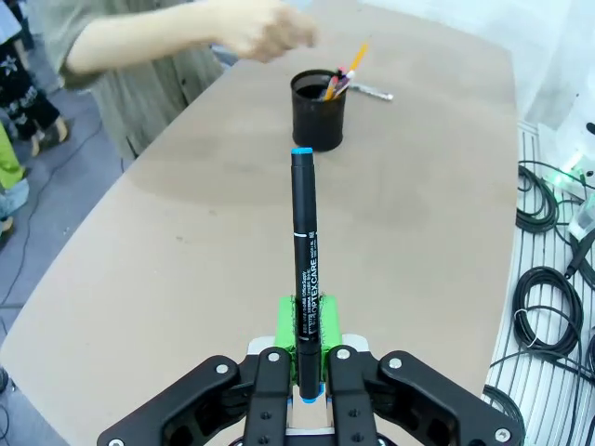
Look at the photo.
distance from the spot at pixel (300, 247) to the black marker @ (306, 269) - 0.8 cm
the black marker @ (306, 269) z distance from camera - 12.2 cm
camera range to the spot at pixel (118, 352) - 34.8 cm
